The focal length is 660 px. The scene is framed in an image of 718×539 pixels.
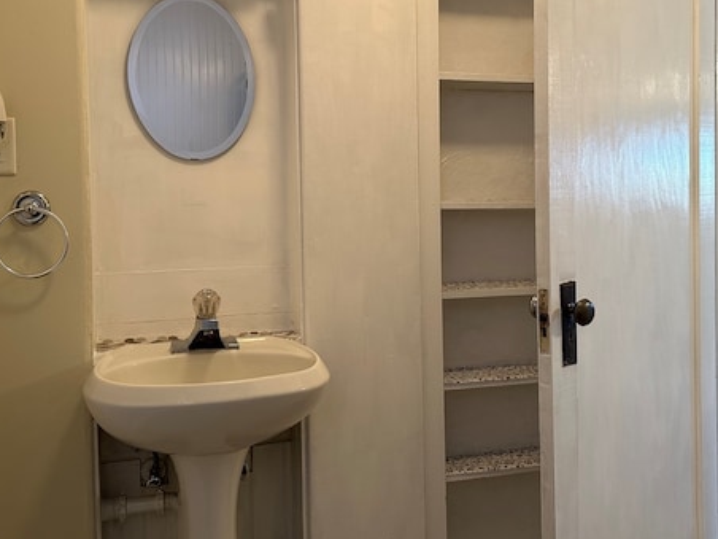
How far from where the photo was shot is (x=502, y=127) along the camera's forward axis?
198 centimetres

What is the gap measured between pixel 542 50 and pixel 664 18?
1.74 ft

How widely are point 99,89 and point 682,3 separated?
1.49 m

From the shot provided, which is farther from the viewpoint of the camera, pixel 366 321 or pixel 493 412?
pixel 493 412

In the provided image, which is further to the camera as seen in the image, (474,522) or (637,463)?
(474,522)

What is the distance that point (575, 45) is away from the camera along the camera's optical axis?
1338 mm

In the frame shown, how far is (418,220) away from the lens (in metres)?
1.72

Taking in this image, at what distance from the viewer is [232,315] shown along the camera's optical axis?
1790 mm

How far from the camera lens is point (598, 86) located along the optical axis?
141 centimetres

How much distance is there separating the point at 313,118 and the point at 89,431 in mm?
899

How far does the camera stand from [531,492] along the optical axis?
207 centimetres

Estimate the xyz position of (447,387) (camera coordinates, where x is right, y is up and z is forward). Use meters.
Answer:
(0.24, -0.31, 1.81)

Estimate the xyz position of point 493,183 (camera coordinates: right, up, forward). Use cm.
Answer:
(40, 26, 198)

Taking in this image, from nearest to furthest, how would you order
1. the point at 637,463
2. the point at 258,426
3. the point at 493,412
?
1. the point at 258,426
2. the point at 637,463
3. the point at 493,412

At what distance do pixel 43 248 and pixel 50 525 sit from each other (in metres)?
0.62

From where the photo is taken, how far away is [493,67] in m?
1.95

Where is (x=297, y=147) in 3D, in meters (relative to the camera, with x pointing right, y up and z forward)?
(-0.15, 0.31, 1.64)

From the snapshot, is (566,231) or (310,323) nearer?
(566,231)

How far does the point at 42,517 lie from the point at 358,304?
0.86 metres

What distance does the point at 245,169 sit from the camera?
5.84ft

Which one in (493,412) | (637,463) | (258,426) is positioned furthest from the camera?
(493,412)

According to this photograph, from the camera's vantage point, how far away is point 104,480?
1.70 m

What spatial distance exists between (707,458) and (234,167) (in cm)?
146
